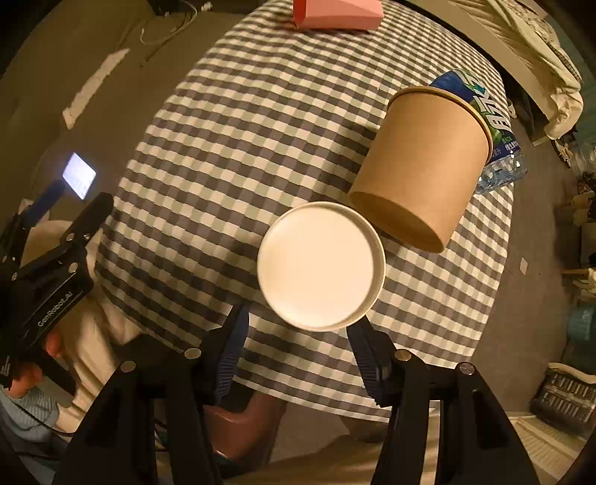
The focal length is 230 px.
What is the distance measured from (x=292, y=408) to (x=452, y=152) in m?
0.26

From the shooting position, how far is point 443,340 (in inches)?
6.75

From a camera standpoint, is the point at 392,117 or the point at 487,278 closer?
the point at 392,117

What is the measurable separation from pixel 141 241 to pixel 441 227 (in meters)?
0.22

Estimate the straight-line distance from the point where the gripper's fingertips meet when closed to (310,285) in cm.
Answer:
4.5

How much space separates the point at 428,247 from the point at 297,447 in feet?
0.95

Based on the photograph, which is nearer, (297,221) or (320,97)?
(297,221)

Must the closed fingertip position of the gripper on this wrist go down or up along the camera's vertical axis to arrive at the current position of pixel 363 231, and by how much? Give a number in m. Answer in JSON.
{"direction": "up", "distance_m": 0.044}

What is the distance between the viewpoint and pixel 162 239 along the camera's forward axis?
16.3 cm

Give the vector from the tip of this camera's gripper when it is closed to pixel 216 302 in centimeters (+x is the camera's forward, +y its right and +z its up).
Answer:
(3.4, -6.3, -0.3)

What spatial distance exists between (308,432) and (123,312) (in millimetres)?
247

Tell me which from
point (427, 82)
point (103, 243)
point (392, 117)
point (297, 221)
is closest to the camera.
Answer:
point (297, 221)

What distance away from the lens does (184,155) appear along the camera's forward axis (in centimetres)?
16.5

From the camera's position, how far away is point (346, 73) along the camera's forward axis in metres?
0.17

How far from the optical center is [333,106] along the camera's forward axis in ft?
0.57

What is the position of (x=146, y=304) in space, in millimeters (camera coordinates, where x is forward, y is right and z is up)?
(160, -129, -46)

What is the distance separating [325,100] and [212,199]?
0.13 meters

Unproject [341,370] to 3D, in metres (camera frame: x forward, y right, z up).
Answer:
(0.166, 0.036, -0.098)

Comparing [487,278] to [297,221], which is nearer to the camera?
[297,221]

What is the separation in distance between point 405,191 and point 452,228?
0.130 ft

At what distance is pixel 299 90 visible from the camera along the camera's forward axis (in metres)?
0.17

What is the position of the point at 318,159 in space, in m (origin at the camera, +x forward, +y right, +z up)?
(0.171, 0.016, 0.072)

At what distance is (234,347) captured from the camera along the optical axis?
3.53 inches

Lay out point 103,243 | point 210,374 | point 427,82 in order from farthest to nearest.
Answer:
point 427,82 > point 103,243 > point 210,374

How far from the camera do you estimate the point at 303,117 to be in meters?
0.17

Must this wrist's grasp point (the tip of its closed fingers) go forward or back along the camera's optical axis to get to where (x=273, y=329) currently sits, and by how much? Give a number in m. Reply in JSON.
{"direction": "forward", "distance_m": 0.036}

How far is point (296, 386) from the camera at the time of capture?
16.4 centimetres
